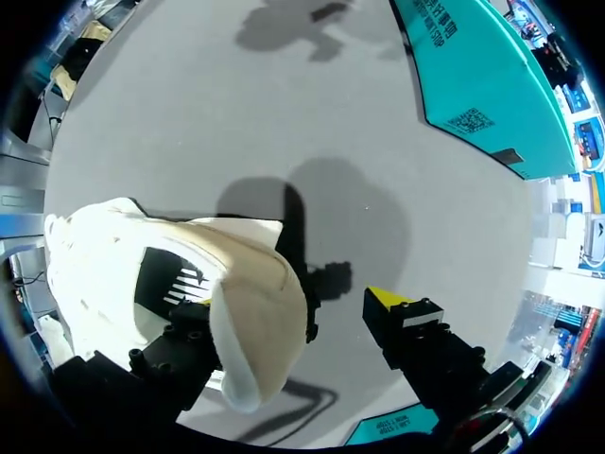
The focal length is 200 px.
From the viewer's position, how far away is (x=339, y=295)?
0.531 feet

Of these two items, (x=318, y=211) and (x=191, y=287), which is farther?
(x=318, y=211)

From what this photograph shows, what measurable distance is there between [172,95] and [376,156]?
216mm

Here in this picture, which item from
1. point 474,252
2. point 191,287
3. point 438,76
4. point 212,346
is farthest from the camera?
point 474,252

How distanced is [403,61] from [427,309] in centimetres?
26.3

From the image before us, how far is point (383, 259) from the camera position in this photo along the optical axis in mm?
166

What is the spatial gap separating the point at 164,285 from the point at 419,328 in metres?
0.152

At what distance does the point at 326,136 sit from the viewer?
0.528ft

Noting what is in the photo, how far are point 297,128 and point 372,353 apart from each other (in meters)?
0.230

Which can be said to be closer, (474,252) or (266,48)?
(266,48)

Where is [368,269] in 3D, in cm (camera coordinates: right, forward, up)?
(5.3, 16.4, -4.4)

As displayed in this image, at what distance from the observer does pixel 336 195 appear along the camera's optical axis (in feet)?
0.530

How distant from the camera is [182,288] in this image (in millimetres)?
111

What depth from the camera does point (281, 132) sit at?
0.157 metres

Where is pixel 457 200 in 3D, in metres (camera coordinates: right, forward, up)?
(0.166, 0.176, 0.019)

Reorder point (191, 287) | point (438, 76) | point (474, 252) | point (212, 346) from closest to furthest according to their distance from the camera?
1. point (212, 346)
2. point (191, 287)
3. point (438, 76)
4. point (474, 252)

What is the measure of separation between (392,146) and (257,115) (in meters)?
0.125

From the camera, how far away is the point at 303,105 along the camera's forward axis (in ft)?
0.521

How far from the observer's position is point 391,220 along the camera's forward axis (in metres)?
0.167

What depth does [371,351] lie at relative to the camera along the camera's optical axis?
166mm

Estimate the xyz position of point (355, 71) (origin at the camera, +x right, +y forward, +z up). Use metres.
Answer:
(0.051, 0.164, 0.153)

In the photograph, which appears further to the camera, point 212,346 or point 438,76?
point 438,76

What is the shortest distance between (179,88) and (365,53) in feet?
0.684
